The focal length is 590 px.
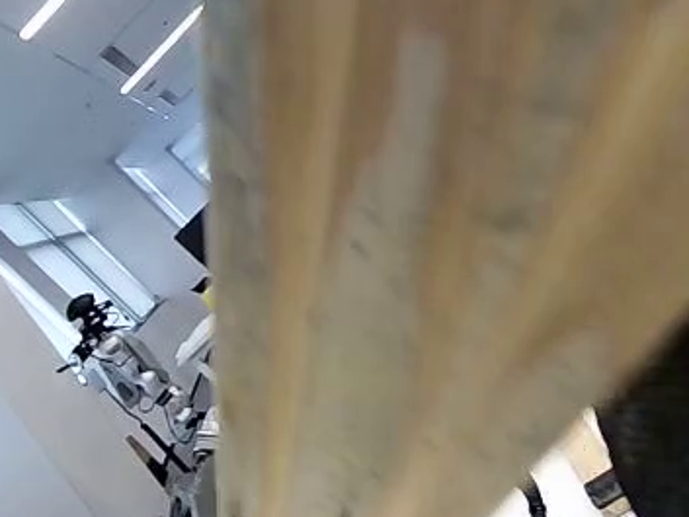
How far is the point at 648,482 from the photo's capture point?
78 millimetres

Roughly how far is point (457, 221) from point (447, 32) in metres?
0.017

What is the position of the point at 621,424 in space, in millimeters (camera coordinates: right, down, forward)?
(34, 21, 80)

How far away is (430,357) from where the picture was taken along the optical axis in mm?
74

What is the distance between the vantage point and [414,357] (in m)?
0.074

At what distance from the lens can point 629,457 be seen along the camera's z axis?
8.0cm

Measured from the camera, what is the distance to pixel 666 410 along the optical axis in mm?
74

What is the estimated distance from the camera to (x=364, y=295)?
65 mm

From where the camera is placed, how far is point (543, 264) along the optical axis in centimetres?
6.4

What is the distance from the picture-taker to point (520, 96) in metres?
0.050

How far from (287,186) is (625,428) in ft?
0.176

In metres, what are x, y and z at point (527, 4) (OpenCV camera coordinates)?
(0.014, -0.020, 0.049)

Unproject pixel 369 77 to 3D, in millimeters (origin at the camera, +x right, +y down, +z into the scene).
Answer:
(2, -15, 50)

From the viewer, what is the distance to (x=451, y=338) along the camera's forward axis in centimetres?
7.1
